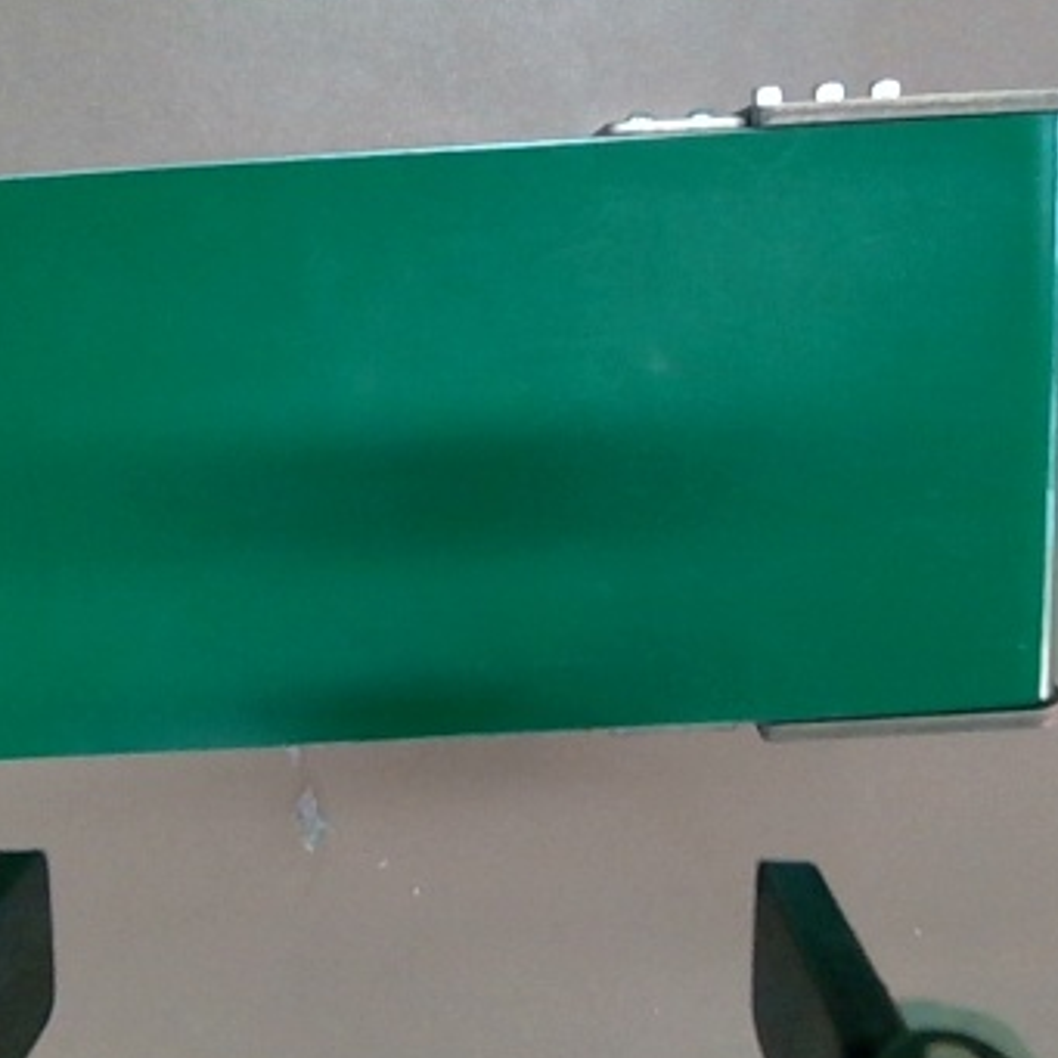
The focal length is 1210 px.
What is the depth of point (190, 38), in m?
0.345
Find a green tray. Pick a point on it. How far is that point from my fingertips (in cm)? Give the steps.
Where the fingertips would meet: pixel (412, 891), depth ≈ 16.4 cm
Green tray: pixel (584, 432), depth ≈ 29.5 cm
Ahead = object depth - fingertip depth = 29.5 - 16.4 = 13.1 cm
Right of the fingertips ≈ 3.4 cm
Down from the fingertips ≈ -6.5 cm
Straight-line distance = √(ahead² + right² + down²) = √(13.1² + 3.4² + (-6.5)²) = 15.0 cm
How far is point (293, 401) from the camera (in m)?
0.293
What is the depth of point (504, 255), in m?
0.287
